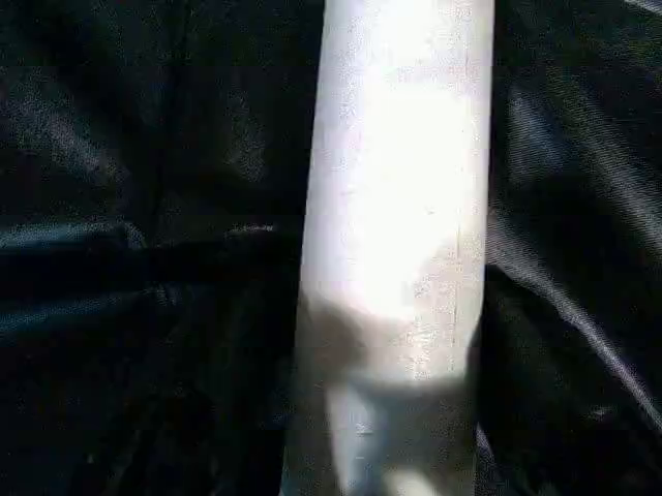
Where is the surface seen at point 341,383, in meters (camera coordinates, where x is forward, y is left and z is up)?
(0.078, -0.002, -0.025)

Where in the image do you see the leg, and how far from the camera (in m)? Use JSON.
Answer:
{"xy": [398, 228], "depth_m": 0.078}

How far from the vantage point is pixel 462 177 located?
0.083 metres

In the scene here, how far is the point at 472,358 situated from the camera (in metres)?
0.080

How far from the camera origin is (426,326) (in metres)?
0.076

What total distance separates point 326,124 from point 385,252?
0.102 ft

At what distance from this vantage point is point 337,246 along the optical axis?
8.0 centimetres

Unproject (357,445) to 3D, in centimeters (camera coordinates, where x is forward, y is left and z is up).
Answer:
(7.7, -0.5, -3.7)

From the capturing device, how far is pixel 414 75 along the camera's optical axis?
0.081 meters

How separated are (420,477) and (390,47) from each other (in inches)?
3.33

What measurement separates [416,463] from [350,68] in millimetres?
79

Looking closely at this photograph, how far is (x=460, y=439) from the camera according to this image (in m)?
0.080

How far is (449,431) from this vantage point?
0.257 feet

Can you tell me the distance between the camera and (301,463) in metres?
0.081
